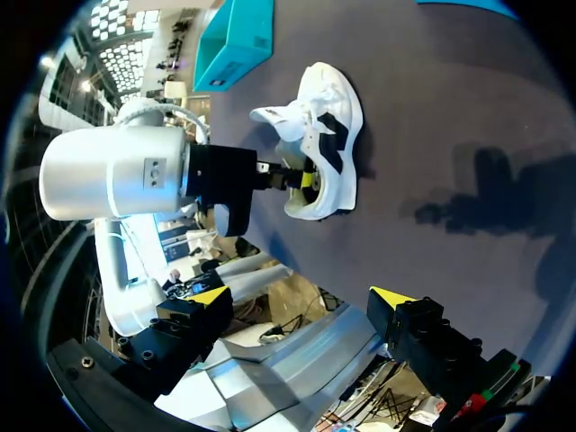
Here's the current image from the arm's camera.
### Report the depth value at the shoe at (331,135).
26.4cm

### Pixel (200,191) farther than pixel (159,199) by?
3.4cm

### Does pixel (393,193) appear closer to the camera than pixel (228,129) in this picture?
yes

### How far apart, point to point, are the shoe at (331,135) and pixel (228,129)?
57.8cm

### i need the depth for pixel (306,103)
24.3cm

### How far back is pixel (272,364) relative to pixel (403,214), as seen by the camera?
22.8cm

